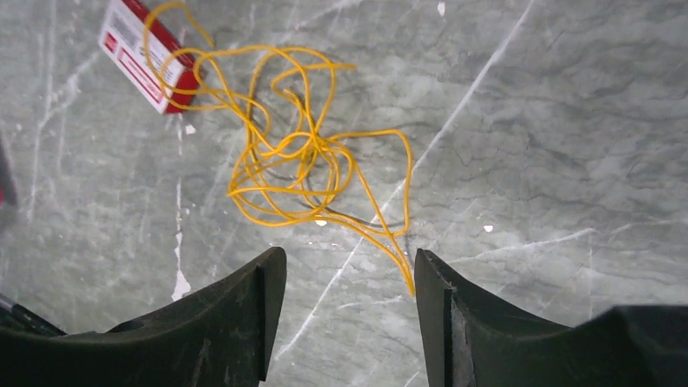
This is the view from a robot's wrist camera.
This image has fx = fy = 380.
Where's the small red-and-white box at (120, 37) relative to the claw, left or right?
left

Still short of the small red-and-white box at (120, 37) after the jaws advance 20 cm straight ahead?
no

